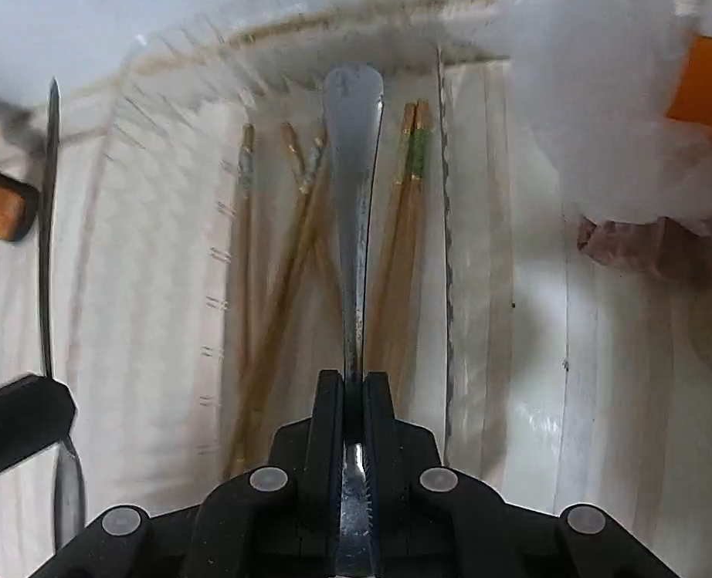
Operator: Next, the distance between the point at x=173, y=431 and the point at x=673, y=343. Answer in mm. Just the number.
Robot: 289
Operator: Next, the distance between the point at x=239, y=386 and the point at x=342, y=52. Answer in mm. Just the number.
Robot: 199
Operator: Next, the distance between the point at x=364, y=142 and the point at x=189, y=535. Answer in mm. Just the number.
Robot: 107
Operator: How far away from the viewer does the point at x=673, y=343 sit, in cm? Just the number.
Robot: 19.3
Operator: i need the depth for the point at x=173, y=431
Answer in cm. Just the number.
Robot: 27.7
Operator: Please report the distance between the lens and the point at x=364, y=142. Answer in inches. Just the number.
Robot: 5.1
